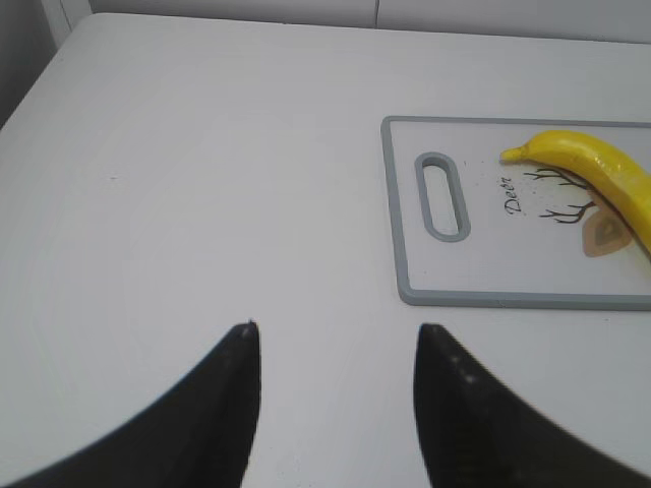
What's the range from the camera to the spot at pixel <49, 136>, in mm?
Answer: It's about 504 mm away.
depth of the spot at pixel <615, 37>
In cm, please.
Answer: It's 66.2 cm away.
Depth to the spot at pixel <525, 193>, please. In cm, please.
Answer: Maybe 46.5 cm.
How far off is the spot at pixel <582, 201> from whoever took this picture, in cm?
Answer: That's 46.0 cm.
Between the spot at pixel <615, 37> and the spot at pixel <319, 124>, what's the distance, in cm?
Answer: roughly 43.3 cm
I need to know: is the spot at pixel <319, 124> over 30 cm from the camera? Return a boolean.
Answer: True
